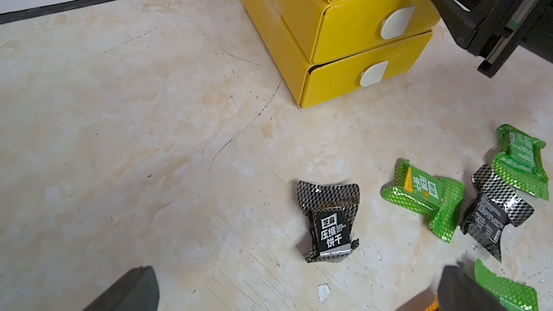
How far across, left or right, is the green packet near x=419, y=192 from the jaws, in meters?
About 0.139 meters to the right.

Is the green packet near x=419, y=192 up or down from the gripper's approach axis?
Move down.

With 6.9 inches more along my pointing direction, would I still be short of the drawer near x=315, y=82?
Yes.

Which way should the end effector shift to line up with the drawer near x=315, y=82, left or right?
Right!

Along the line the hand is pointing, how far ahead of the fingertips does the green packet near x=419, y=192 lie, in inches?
About 7.7 inches, forward only.

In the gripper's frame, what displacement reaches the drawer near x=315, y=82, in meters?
You'd move 0.029 meters to the right, 0.041 meters down and 0.260 meters forward.

